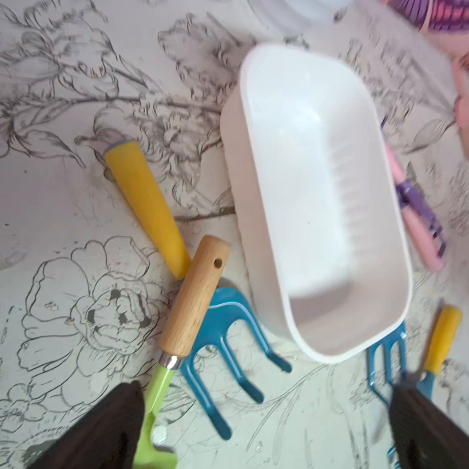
Q: In a left-right mirrored copy of this photo, which side shows the yellow handle seen at [124, 156], right or left?
A: right
Q: Which edge of the photo, right or left, is the white storage box seen at [313, 190] nearer to?
A: right
Q: Facing the same way as the lens, would the white storage box seen at [313, 190] be off to your left or right?
A: right
